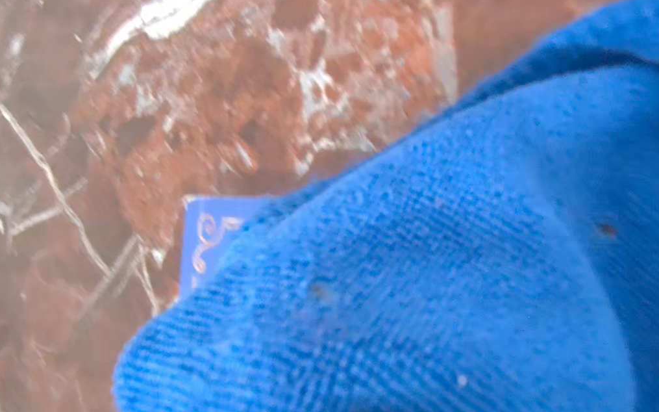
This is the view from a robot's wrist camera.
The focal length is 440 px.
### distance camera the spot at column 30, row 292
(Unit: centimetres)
25.1 cm

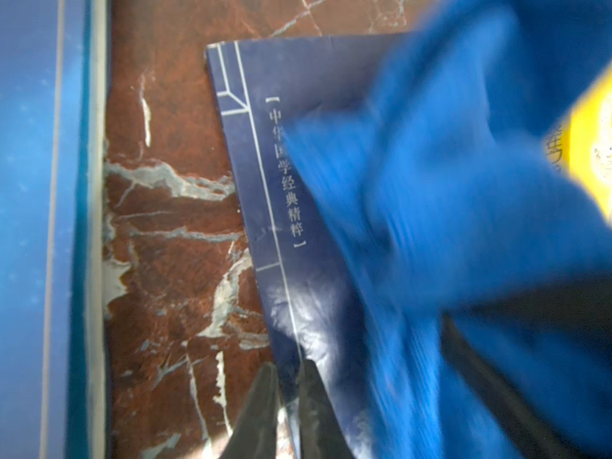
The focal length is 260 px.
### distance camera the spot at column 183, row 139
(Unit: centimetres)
8.3 cm

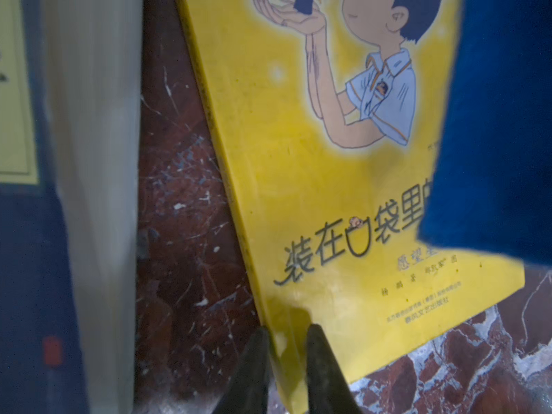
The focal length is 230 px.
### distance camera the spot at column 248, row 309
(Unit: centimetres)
10.4 cm

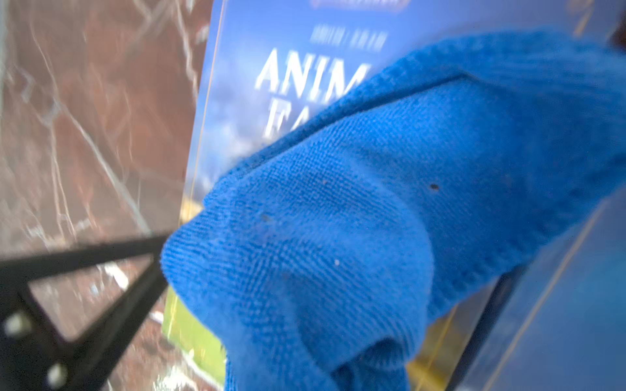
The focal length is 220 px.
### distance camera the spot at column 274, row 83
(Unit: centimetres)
9.8 cm

